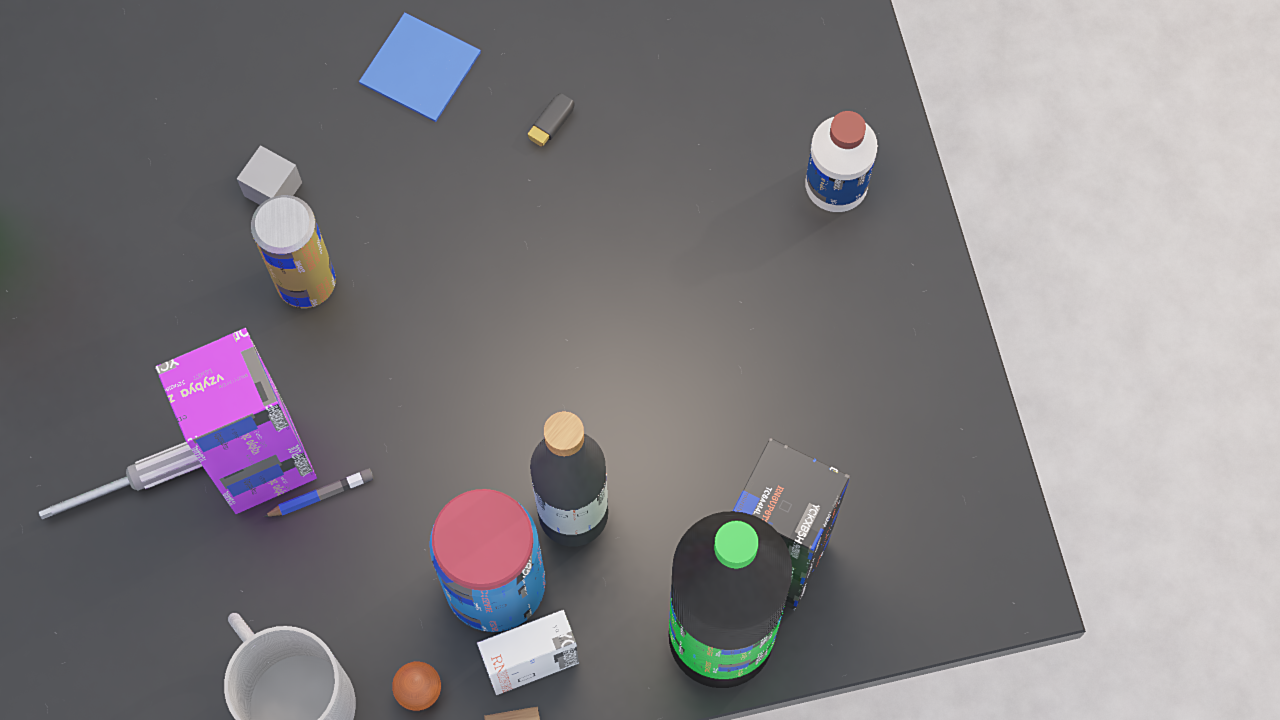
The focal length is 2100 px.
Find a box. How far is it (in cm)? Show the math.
Pixel: (236, 421)
Edge pixels: (187, 443), (282, 402)
Span in pixels = sqrt((282 - 187)**2 + (443 - 402)**2) = 103 px
Real span ~ 7.8 cm
Depth = focal length * real span / span in pixels = 2100 * 7.8 / 103 = 159.0 cm
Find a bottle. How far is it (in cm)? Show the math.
Pixel: (569, 482)
Edge pixels: (532, 481), (605, 476)
Span in pixels = sqrt((605 - 532)**2 + (481 - 476)**2) = 73 px
Real span ~ 5.7 cm
Depth = focal length * real span / span in pixels = 2100 * 5.7 / 73 = 164.0 cm
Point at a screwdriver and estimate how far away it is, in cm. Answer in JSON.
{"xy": [139, 476], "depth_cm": 178.4}
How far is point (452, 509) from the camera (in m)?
1.638
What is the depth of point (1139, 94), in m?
2.884
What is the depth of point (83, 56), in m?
1.943
